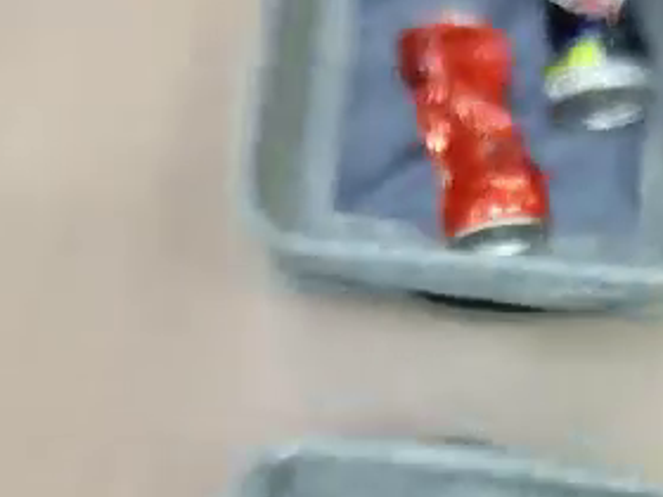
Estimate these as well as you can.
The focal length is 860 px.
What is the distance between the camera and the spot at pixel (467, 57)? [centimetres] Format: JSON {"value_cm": 43.1}
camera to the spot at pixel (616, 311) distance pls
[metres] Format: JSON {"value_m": 0.424}
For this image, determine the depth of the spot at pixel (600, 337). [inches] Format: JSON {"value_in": 16.8}
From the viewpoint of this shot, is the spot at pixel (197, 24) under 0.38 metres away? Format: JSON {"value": false}
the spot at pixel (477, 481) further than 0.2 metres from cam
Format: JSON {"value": true}
